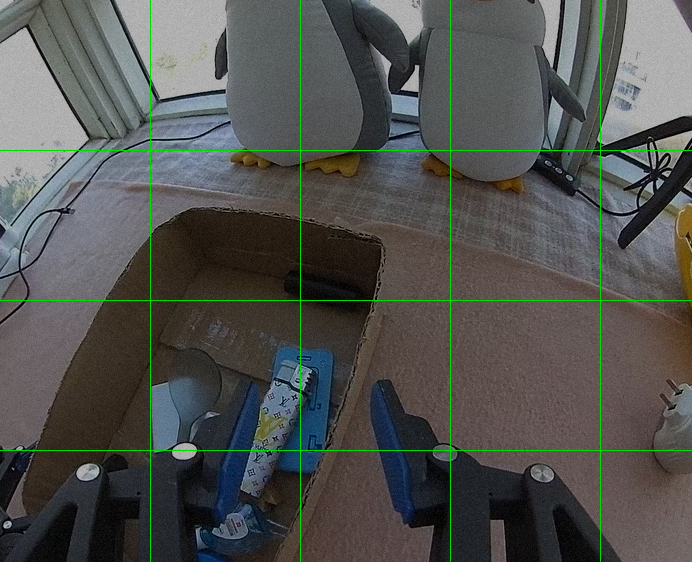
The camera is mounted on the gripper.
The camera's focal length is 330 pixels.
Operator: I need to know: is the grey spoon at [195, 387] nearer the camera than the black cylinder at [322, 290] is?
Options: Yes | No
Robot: Yes
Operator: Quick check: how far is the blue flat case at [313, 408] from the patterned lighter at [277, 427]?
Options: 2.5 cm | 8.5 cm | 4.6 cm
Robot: 2.5 cm
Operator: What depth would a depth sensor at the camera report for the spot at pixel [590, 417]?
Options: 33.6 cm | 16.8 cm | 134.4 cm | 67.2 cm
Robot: 16.8 cm
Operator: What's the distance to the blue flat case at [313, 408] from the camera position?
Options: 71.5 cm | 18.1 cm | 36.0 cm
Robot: 18.1 cm
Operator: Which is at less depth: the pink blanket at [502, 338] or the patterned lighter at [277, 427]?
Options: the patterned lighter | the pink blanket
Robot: the patterned lighter
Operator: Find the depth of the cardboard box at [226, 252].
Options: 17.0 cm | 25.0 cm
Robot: 25.0 cm
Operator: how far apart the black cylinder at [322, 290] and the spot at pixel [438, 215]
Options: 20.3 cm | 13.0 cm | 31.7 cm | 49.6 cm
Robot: 13.0 cm
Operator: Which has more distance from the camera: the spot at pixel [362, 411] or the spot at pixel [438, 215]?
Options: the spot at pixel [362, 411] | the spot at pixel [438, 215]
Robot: the spot at pixel [438, 215]
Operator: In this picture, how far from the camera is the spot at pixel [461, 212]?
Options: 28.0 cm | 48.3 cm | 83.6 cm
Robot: 28.0 cm
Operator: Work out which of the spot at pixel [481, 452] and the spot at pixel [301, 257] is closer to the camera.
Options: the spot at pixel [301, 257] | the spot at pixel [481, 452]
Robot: the spot at pixel [481, 452]
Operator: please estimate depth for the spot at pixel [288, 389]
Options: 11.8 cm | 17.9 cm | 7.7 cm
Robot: 17.9 cm
